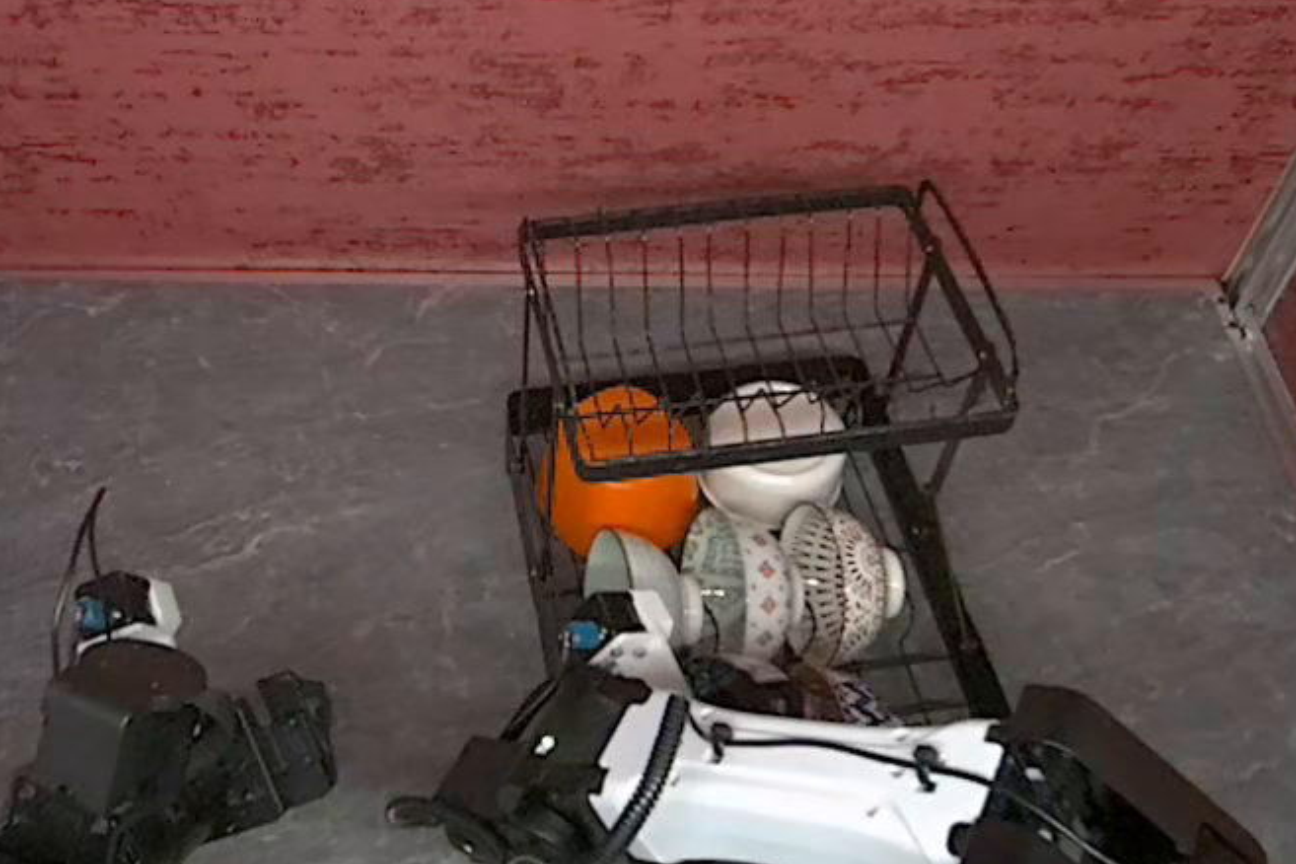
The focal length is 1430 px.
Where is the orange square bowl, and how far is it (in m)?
(663, 513), 1.006 m
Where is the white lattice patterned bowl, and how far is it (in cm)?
(843, 586), 92.0 cm
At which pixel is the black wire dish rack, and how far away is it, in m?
(663, 348), 0.929 m
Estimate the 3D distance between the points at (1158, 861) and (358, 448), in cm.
71.3
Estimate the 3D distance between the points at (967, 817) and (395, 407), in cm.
71.2
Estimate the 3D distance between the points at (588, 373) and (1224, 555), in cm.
49.6
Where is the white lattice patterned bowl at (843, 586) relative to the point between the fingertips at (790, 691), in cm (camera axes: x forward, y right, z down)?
6.5, 4.7, -5.5
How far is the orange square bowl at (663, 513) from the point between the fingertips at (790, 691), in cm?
18.8
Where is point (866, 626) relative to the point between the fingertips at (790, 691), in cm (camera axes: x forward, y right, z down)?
7.1, 6.4, -2.9
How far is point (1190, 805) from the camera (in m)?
0.528
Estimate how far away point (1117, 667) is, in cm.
101.0
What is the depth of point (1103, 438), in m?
1.138
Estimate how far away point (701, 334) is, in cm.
93.6
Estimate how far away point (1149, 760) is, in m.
0.522
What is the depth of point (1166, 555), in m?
1.070
